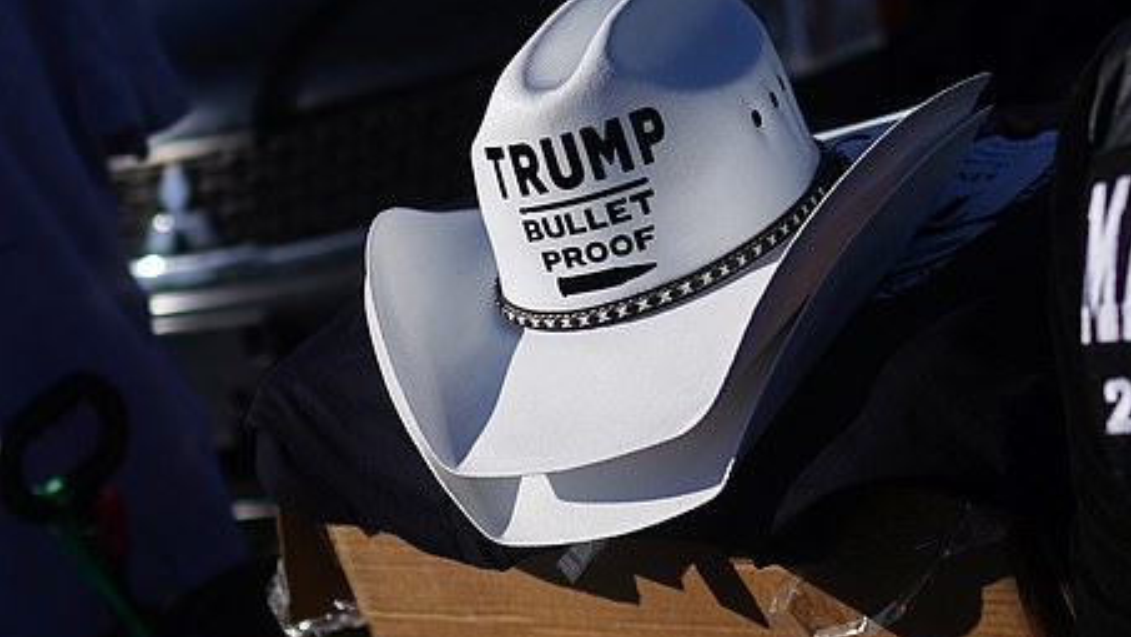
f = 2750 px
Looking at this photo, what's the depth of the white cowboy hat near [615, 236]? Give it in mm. The depth is 1339 millimetres.
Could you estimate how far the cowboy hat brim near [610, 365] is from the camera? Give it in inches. Estimated at 53.2 inches.
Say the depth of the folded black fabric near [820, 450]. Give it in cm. Roughly 128.3 centimetres from the viewpoint.
